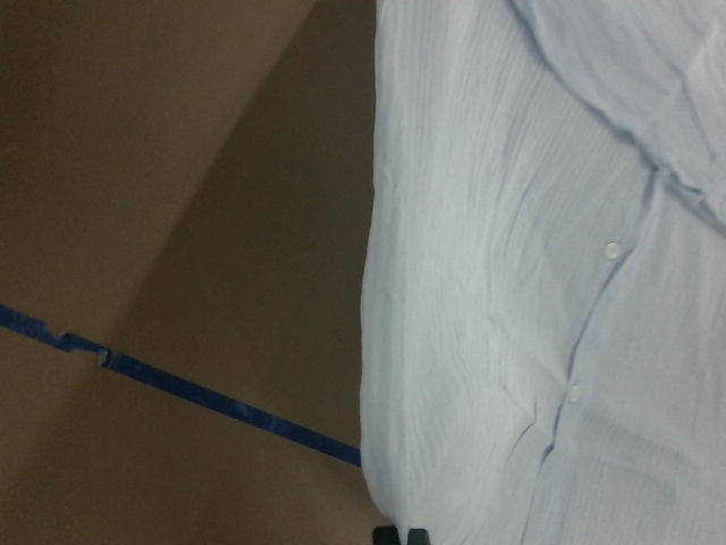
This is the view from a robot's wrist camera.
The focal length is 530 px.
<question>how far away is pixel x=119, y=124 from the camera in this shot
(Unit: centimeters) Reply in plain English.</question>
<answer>Close to 28.2 centimeters.</answer>
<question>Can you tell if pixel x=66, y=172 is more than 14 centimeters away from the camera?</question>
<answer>Yes.</answer>
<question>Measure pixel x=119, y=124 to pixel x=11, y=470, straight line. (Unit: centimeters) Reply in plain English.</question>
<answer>The distance is about 18.7 centimeters.</answer>
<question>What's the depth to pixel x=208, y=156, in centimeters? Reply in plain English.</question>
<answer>Depth: 29.7 centimeters.</answer>
